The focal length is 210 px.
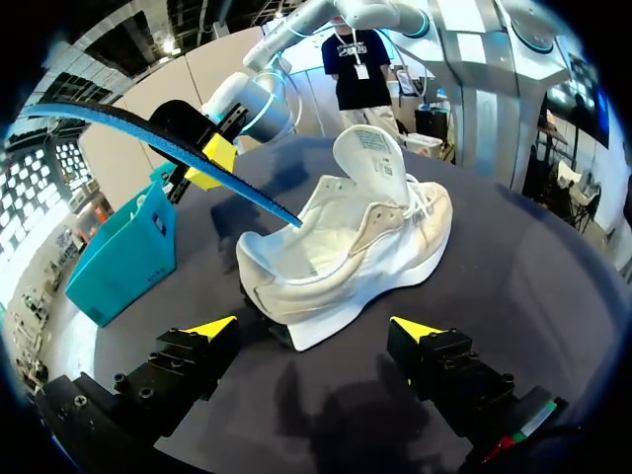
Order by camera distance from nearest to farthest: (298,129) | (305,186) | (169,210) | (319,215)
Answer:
1. (319,215)
2. (305,186)
3. (169,210)
4. (298,129)

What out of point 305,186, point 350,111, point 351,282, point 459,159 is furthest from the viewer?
point 350,111

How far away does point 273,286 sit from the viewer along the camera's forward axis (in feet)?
0.497

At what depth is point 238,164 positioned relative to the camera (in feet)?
2.611

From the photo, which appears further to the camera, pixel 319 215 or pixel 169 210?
pixel 169 210

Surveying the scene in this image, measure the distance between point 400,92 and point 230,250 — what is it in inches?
120.61

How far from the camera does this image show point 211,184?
0.488 feet

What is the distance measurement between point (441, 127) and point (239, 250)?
8.526 ft

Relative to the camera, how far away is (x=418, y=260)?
20.1cm

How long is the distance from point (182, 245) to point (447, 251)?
20.58 inches

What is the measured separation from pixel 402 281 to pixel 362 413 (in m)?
0.141

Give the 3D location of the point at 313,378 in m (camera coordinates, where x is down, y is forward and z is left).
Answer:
(0.132, 0.171, 0.001)

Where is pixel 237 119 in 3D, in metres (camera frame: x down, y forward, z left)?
(-0.137, 0.195, 0.086)

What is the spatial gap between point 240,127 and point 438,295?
0.296 metres

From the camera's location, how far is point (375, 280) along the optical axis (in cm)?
18.3

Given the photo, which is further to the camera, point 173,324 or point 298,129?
point 298,129

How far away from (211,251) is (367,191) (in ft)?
1.010

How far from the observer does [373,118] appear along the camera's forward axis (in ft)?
4.220

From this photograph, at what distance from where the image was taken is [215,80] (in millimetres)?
1419

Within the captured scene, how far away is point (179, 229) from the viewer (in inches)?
19.33

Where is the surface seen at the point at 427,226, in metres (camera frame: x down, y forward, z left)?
(-0.017, 0.206, -0.124)

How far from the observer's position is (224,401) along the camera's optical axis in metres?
0.161

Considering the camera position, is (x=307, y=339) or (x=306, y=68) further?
(x=306, y=68)
